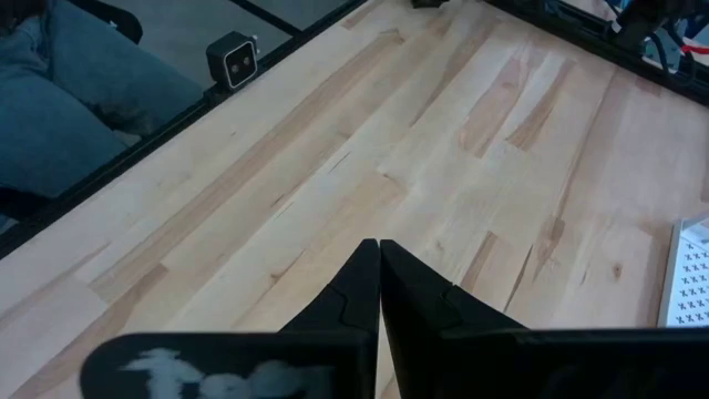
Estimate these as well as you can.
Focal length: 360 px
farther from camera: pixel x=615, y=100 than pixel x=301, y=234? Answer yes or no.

Yes

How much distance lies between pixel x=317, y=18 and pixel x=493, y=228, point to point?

Roughly 130.8 cm

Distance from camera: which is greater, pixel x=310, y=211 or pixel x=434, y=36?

Pixel x=434, y=36

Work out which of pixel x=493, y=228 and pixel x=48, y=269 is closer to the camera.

Pixel x=48, y=269

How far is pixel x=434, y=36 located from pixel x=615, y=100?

Roughly 27.3 cm

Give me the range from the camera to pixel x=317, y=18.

Roughly 140.7 cm

